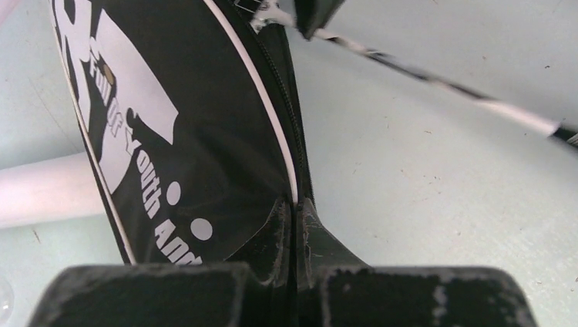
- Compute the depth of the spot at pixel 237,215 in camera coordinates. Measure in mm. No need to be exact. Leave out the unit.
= 155
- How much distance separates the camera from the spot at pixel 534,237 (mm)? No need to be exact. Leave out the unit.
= 247
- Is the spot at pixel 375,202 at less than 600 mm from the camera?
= Yes
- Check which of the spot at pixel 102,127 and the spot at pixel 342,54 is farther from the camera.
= spot at pixel 342,54
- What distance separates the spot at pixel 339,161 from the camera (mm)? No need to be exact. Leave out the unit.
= 299
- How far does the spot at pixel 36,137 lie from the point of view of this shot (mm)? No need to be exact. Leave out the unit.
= 422
